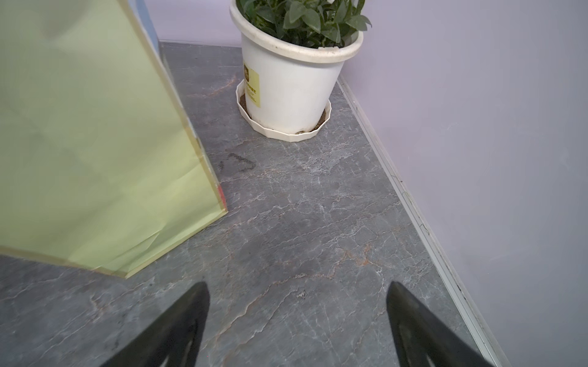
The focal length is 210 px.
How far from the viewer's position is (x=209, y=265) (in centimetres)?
22.0

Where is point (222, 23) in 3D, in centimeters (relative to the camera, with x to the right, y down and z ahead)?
(-15.8, -30.3, 43.8)

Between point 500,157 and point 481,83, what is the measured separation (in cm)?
8.6

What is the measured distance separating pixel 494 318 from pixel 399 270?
12.7 cm

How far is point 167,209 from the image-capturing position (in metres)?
0.167

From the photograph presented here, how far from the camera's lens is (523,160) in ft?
0.708

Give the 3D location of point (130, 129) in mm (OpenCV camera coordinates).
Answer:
(-86, -22, 107)

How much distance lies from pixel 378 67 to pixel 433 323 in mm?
430

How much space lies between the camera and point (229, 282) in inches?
8.48

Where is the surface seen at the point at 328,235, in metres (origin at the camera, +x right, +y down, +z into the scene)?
(0.041, 0.071, 0.265)

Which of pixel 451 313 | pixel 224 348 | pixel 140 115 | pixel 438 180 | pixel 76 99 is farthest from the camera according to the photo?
pixel 438 180

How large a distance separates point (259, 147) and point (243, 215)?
0.107 metres

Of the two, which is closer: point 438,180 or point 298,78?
point 298,78

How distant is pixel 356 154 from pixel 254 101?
18.2 cm

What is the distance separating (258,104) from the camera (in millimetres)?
296

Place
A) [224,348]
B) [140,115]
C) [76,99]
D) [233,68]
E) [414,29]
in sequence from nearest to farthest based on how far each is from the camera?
[76,99] < [140,115] < [224,348] < [414,29] < [233,68]

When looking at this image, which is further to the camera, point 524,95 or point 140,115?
point 524,95

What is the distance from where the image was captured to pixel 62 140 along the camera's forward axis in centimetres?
8.8

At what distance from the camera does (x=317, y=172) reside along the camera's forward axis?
1.029 feet

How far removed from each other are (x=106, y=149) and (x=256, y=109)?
0.722 ft

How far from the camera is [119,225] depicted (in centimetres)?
14.3

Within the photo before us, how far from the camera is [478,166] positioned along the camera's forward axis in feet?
0.831

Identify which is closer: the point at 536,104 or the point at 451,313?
the point at 536,104
